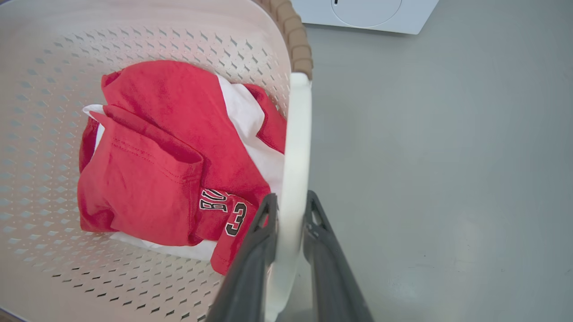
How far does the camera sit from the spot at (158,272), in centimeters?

It's about 19.9 cm away.

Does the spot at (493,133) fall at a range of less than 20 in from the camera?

Yes

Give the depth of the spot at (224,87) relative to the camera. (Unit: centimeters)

About 17.1 cm from the camera.

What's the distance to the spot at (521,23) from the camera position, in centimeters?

21.0 cm.

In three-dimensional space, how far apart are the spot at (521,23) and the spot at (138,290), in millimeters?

Best guess: 452 mm.

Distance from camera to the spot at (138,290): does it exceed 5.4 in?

Yes

